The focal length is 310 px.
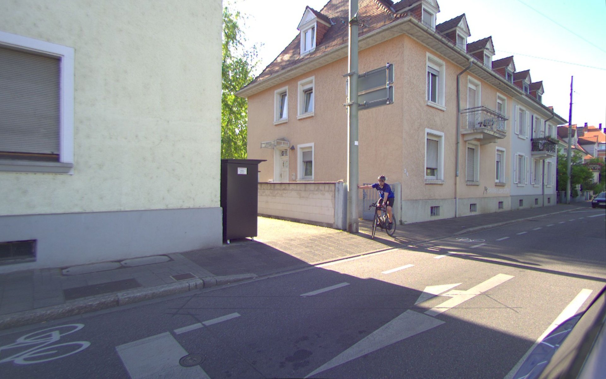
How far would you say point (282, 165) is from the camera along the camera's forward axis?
18.6 metres

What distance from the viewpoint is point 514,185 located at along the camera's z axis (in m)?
20.6

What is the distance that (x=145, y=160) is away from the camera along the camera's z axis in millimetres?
6197

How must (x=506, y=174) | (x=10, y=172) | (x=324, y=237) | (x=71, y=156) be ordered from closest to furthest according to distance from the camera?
(x=10, y=172) → (x=71, y=156) → (x=324, y=237) → (x=506, y=174)

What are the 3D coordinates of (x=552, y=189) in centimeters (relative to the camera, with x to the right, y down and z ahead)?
(2199, 32, 2717)

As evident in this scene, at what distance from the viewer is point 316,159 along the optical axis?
52.0ft

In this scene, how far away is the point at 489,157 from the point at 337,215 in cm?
1249

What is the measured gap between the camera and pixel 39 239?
16.8ft

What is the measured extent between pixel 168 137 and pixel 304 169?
1091 centimetres

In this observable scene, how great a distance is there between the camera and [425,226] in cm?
1156

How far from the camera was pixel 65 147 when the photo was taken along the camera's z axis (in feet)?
17.6

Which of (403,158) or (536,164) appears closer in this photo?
(403,158)

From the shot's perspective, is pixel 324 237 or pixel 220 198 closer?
pixel 220 198

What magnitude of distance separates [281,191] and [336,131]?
4.35 metres

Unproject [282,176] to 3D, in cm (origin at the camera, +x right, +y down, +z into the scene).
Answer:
(-100, -57, 1863)

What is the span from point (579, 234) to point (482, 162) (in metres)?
7.47

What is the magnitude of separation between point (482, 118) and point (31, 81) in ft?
61.3

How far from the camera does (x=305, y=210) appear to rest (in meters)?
11.3

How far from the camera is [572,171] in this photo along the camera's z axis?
3093 centimetres

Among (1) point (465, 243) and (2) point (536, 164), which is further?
(2) point (536, 164)

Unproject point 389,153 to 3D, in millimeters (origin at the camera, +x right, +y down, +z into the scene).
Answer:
(3623, -1260, 12615)

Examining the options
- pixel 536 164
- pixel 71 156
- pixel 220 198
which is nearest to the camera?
pixel 71 156

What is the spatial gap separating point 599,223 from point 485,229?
685 centimetres
